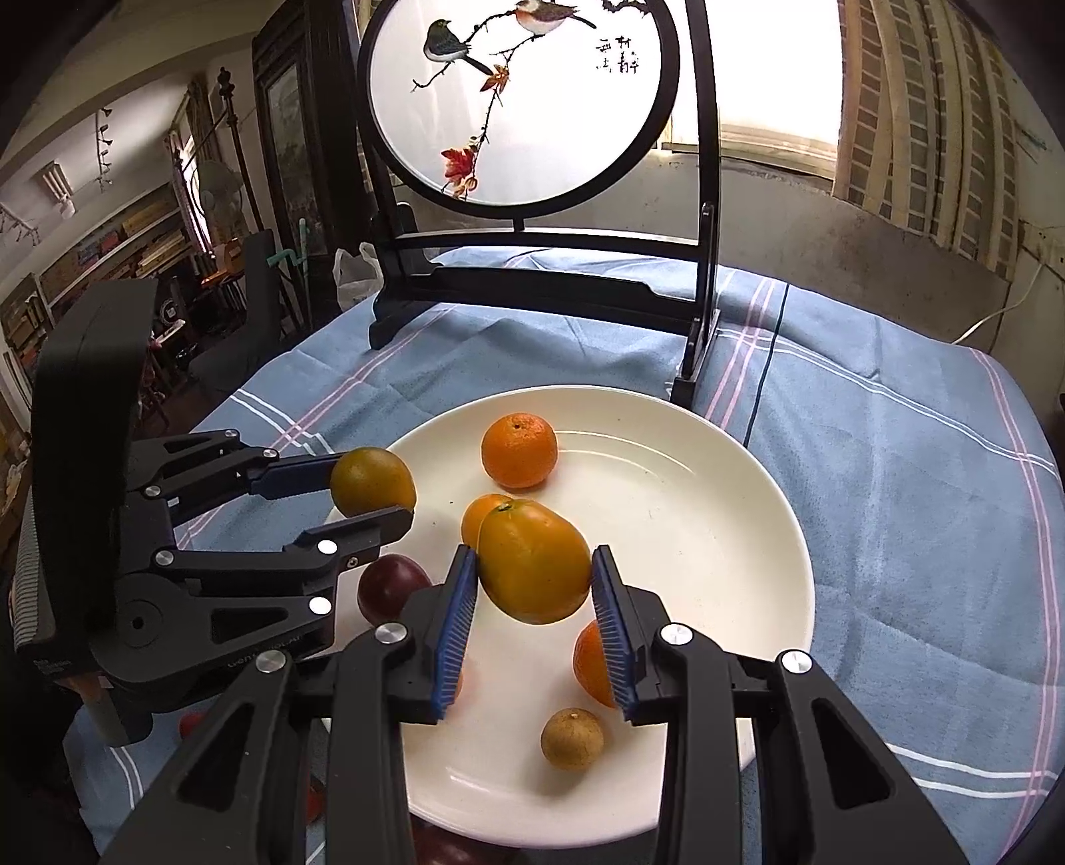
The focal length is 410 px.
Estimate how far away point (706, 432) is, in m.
0.23
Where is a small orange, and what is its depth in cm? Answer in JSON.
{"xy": [519, 446], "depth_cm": 22.9}
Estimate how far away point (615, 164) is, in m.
0.26
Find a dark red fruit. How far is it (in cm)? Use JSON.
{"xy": [393, 577], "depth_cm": 17.4}
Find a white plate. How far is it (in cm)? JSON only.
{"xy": [697, 523], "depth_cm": 21.2}
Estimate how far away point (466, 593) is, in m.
0.10
